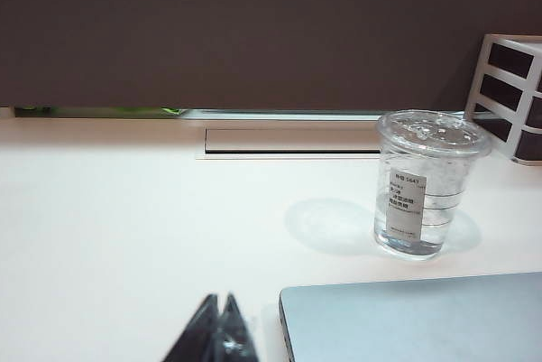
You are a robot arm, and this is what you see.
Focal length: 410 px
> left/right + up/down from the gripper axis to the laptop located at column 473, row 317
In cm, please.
The alignment correction needed for the laptop located at column 473, row 317 in the gripper's frame is 16.2 centimetres right and 17.4 centimetres down.
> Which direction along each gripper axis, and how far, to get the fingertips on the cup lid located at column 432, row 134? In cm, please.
The TCP reaches the cup lid located at column 432, row 134 after a tool-frame translation of 15.4 centimetres right, 8.2 centimetres down and 25.0 centimetres forward.
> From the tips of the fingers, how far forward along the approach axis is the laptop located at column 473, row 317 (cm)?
Along where the gripper points, the separation between its tips and the laptop located at column 473, row 317 is 13.8 centimetres.
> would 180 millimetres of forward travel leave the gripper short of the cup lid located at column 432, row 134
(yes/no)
Yes.
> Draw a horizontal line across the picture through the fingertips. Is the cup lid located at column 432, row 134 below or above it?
In the picture, the cup lid located at column 432, row 134 is above the fingertips.
